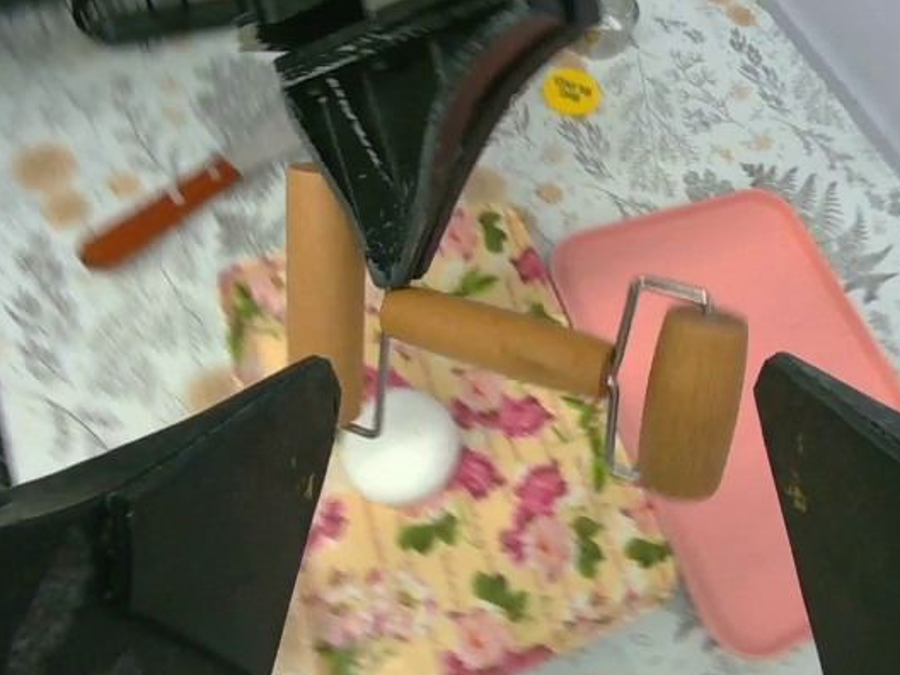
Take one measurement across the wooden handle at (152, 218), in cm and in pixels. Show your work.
Real size ≈ 11.3 cm
Edge pixels: (84, 263), (234, 167)
Size in the image = sqrt((234 - 84)^2 + (263 - 167)^2) = 178 px
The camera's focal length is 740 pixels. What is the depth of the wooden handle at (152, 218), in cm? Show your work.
Depth = focal length * real size / size in the image = 740 * 11.3 / 178 = 47.0 cm
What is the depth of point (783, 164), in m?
0.646
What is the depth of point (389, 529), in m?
0.435
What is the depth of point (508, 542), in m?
0.446
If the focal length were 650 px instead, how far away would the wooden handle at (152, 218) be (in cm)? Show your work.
Depth = focal length * real size / size in the image = 650 * 11.3 / 178 = 41.3 cm
